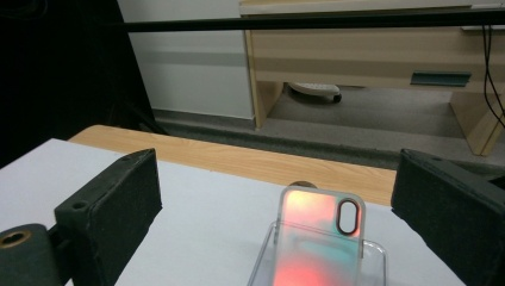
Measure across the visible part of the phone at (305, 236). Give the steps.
Real size ≈ 7.3 cm
Edge pixels: (275, 235), (362, 240)
Apparent size = sqrt((362 - 275)^2 + (240 - 235)^2) = 87 px
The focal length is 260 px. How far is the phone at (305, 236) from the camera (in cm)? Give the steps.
Distance from the camera = focal length * real size / apparent size = 260 * 7.3 / 87 = 21.8 cm
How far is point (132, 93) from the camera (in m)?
1.50
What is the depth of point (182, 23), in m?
1.07
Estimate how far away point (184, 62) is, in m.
1.53
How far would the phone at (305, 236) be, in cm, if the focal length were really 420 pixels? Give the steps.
Distance from the camera = focal length * real size / apparent size = 420 * 7.3 / 87 = 35.2 cm
